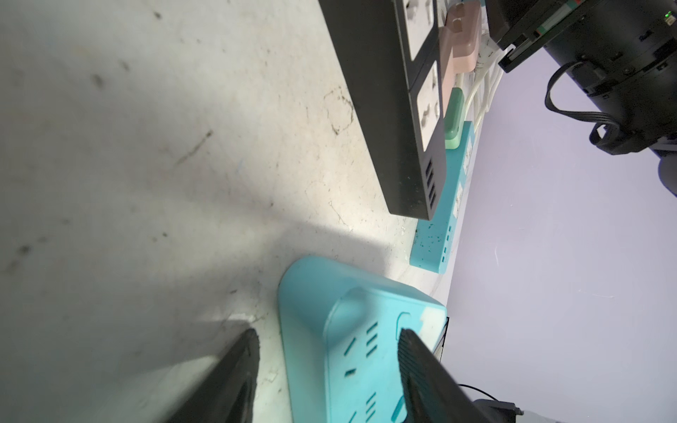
what is distance of the point at 166,263 to the camera
Measure in mm.
Answer: The photo places the point at 166,263 at a depth of 67 millimeters.
Which is the more faraway one, the point at 136,53 or the point at 204,330?
Answer: Given the point at 136,53 and the point at 204,330, the farther one from the lens is the point at 204,330.
The triangular teal power strip at 330,311 — depth, in mm?
Answer: The camera sees the triangular teal power strip at 330,311 at a depth of 84 millimeters.
Estimate the camera's range to the point at 446,76. Measure in mm.
Answer: The camera sees the point at 446,76 at a depth of 165 millimeters.
Which would the camera see as farther away: the point at 130,325 or the point at 266,252?
Answer: Of the point at 130,325 and the point at 266,252, the one farther from the camera is the point at 266,252.
